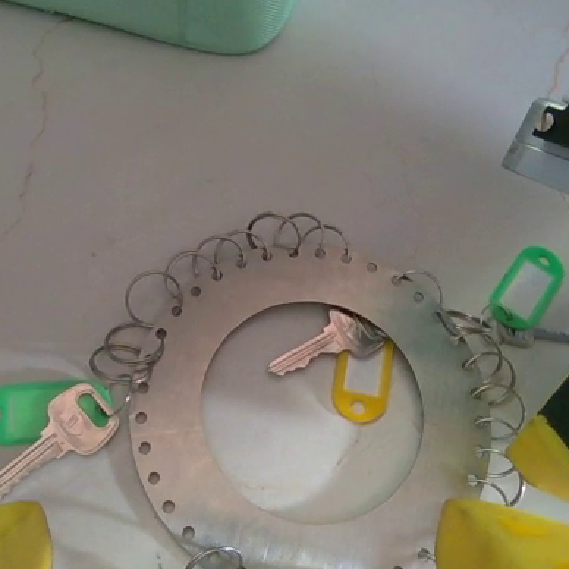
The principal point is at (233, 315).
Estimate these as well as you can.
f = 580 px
Q1. What move, in mm along the camera axes (x right, y down, z forward), would bring the gripper's fingertips exactly to the yellow-tagged key?
A1. (49, 2, 135)

Q2. Find x, y, z, in mm, such that the pale green key tag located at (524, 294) is at the fingertip point plus (x, y, z) along the camera axes x right, y down, z forward.
A2. (128, -45, 163)

